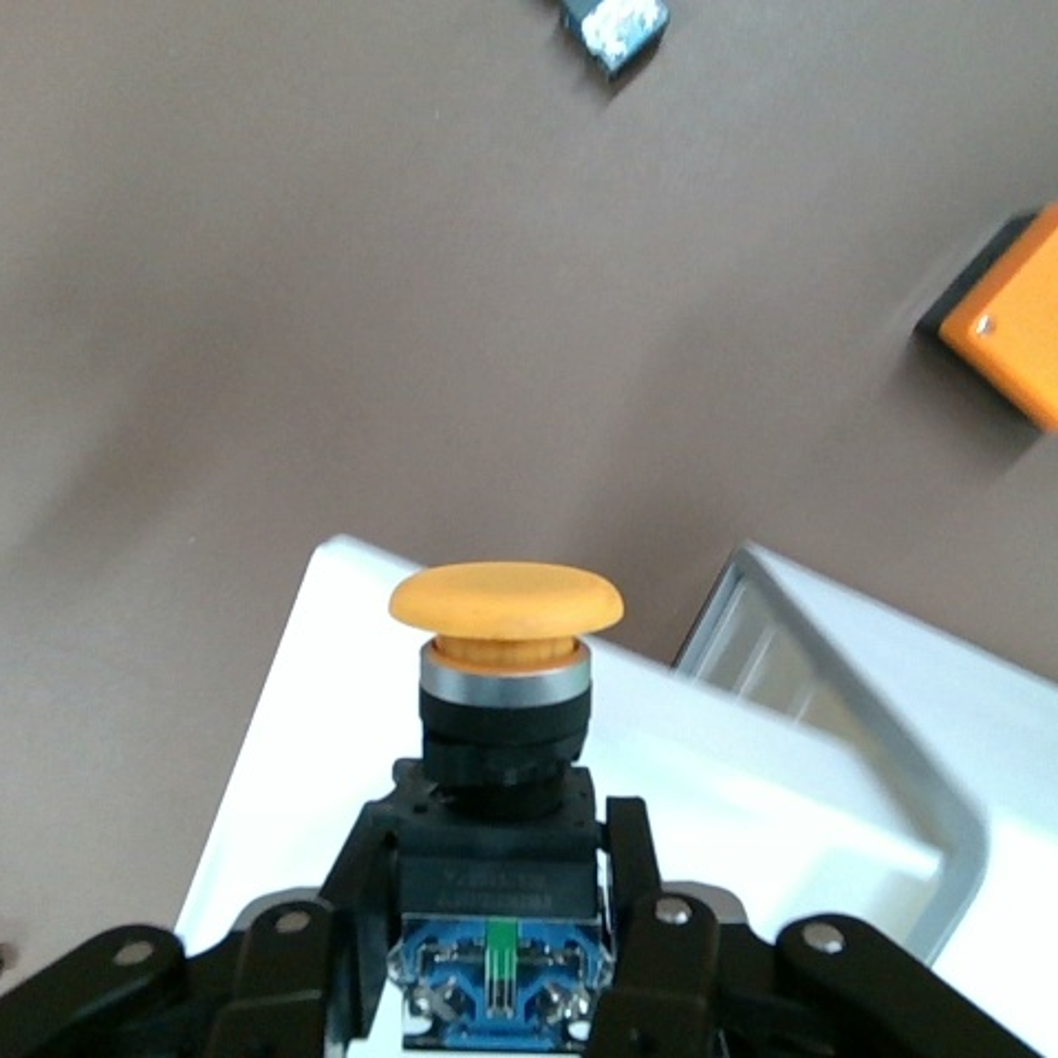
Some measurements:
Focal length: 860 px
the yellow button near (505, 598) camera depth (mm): 139
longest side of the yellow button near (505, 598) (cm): 3.7
